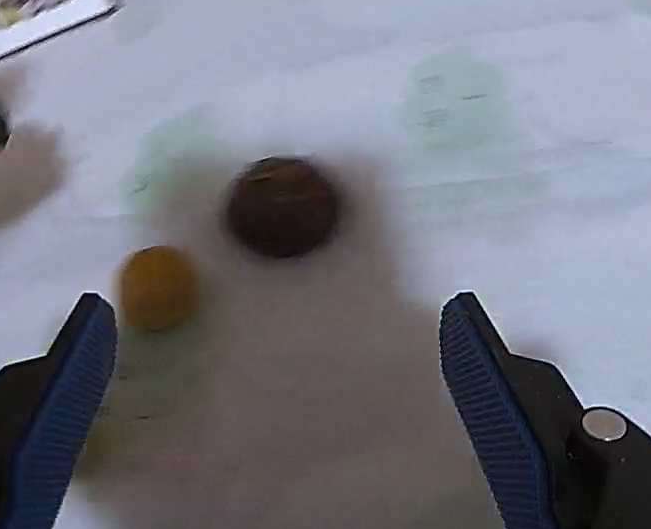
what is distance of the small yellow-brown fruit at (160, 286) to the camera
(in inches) Close to 7.5 inches.
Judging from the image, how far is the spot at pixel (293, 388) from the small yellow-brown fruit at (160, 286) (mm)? Roughly 53 millimeters in a straight line.
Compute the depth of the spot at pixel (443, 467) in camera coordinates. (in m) The camera is 0.156 meters from the spot at pixel (443, 467).
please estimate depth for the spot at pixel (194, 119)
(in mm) Roughly 272 millimeters.
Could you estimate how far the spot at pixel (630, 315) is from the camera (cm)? I'd estimate 16.8 centimeters.
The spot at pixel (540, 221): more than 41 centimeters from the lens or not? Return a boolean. False
